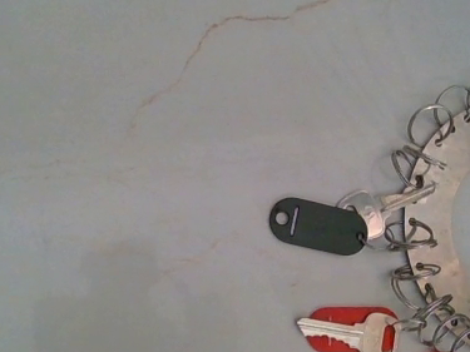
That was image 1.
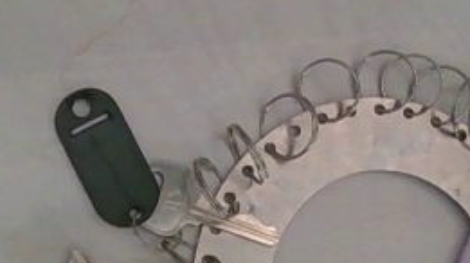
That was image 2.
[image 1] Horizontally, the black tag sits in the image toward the right.
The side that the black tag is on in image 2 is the left.
